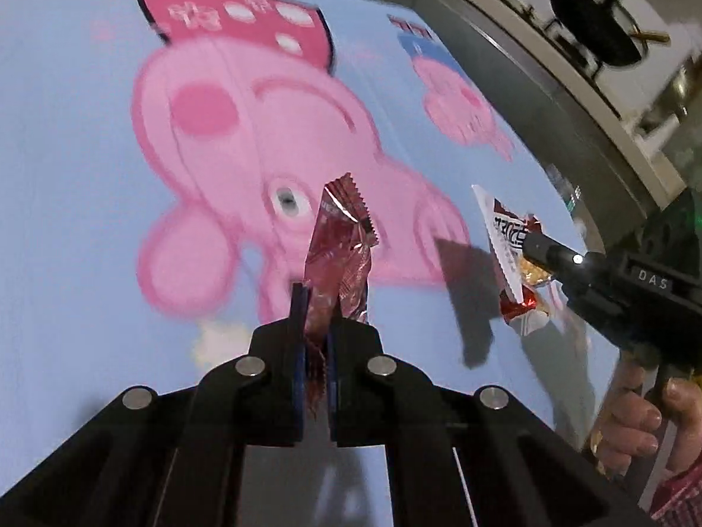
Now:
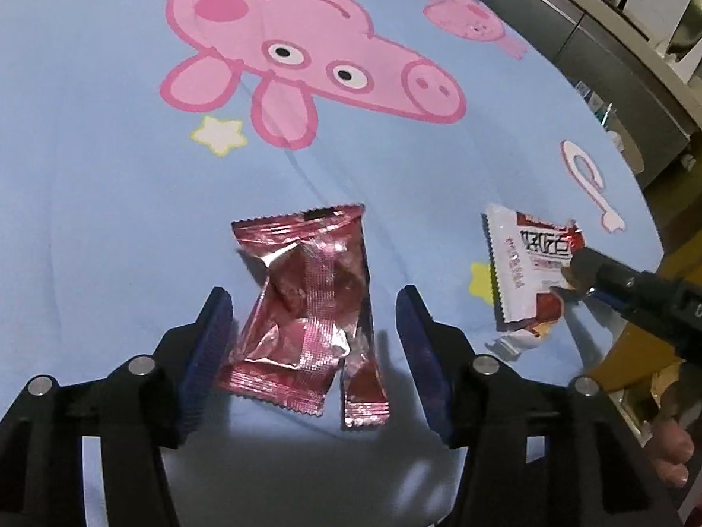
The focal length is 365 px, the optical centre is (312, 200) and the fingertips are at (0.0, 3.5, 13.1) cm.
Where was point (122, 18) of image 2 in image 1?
[72, 115]
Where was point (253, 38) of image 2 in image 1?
[249, 173]
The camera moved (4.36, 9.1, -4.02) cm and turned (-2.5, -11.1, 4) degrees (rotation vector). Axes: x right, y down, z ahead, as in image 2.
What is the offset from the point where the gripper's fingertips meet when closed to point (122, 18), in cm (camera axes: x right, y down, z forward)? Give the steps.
In image 1: (72, 115)
Lens distortion: too large to triangulate
Estimated depth ≈ 22.0 cm
Right of the camera ≈ -14.1 cm
Down from the camera ≈ -13.5 cm
From the fingertips = (right, down, depth) - fingertips = (-14.1, -13.5, 22.0) - (0.0, 3.5, 13.1) = (-14.1, -17.0, 8.9) cm
If I closed now, would that point be between the fingertips? no
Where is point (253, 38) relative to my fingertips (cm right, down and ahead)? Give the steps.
In image 1: (249, 173)
Lens distortion: too large to triangulate
Estimated depth ≈ 23.4 cm
Right of the camera ≈ -4.1 cm
Down from the camera ≈ -11.2 cm
From the fingertips = (right, down, depth) - fingertips = (-4.1, -11.2, 23.4) - (0.0, 3.5, 13.1) = (-4.1, -14.7, 10.3) cm
If I closed now, would that point be between the fingertips? no
